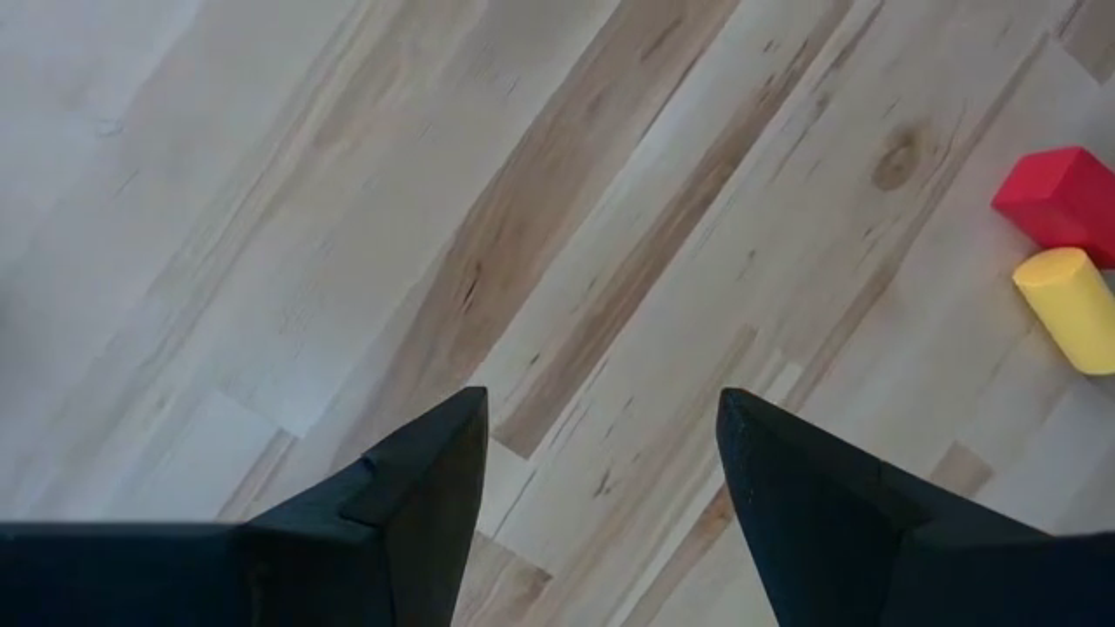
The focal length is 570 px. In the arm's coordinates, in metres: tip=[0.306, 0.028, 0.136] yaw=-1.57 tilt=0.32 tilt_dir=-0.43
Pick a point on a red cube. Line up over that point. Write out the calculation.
Red cube: pixel (1060, 197)
Going straight down, the gripper lands at: (539, 341)
Error right in the picture ≈ 0.239 m
Error up in the picture ≈ 0.065 m
Picture right, in the arm's axes = (cos(yaw), sin(yaw)) = (cos(-1.57), sin(-1.57)) = (0.001, -1.000)
Picture up, in the arm's axes = (-sin(yaw), cos(yaw)) = (1.000, 0.001)
Move = error right · picture right + error up · picture up = 0.239 · (0.001, -1.000) + 0.065 · (1.000, 0.001) = (0.065, -0.239) m
New position = tip + move = (0.306, 0.028) + (0.065, -0.239) = (0.371, -0.211) m
Length of the move = √(0.065² + (-0.239)²) = 0.248 m
Lined up to begin with (within 0.02 m)? 0.248 ≥ 0.02, so no
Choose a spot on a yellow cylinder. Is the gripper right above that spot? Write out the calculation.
Yellow cylinder: pixel (1072, 305)
Going straight down, the gripper lands at: (539, 341)
Error right in the picture ≈ 0.257 m
Error up in the picture ≈ 0.015 m
Picture right, in the arm's axes = (cos(yaw), sin(yaw)) = (cos(-1.57), sin(-1.57)) = (0.001, -1.000)
Picture up, in the arm's axes = (-sin(yaw), cos(yaw)) = (1.000, 0.001)
Move = error right · picture right + error up · picture up = 0.257 · (0.001, -1.000) + 0.015 · (1.000, 0.001) = (0.015, -0.257) m
New position = tip + move = (0.306, 0.028) + (0.015, -0.257) = (0.321, -0.229) m
Length of the move = √(0.015² + (-0.257)²) = 0.257 m
Lined up (within 0.02 m)? 0.257 ≥ 0.02, so no
